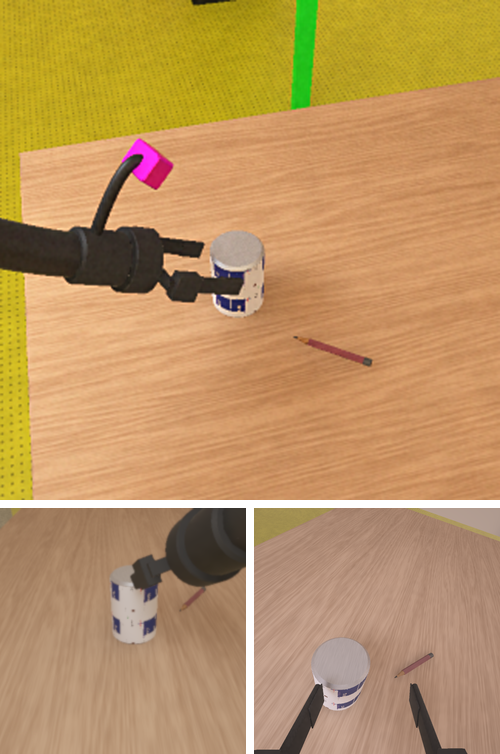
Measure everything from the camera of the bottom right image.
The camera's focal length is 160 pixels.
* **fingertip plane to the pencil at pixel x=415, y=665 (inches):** 6
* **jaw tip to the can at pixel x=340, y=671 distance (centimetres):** 5
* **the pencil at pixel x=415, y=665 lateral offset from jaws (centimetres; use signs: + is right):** 9
